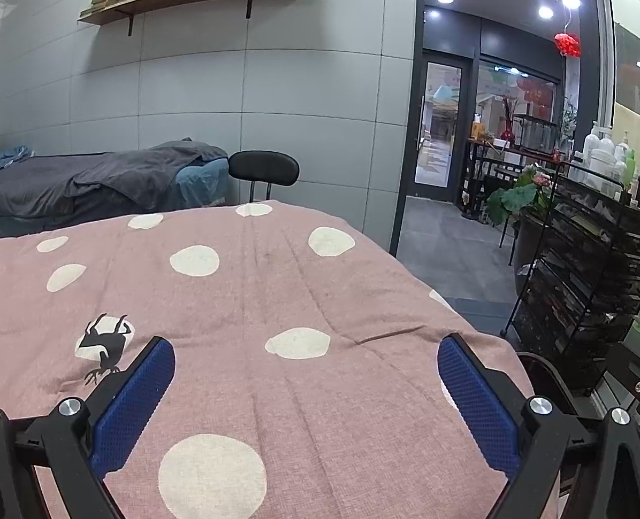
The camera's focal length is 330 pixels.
<question>Say how much deeper the spot at [560, 85] sits than the spot at [353, 245]. I need it in m. A rough figure will do. Leave out the unit.</question>
<answer>2.90</answer>
<question>The spot at [500, 32] farther than the spot at [216, 68] by, in m? A rough figure will do. Leave out the unit.</question>
<answer>1.99</answer>
<question>Camera-to-pink dotted bed cover at [306, 261] range, in m? A rough figure will do. Leave out the unit.</question>
<answer>0.45</answer>
<question>Is the spot at [500, 293] at less than 0.9 m from the camera?</question>
<answer>No</answer>
<question>What's the camera depth reading for the spot at [470, 456], in m? A rough figure will do. Leave out the unit.</question>
<answer>0.17</answer>
<question>Camera-to-spot at [449, 358] range, in m? A rough figure will do. Leave out the unit.</question>
<answer>0.10</answer>
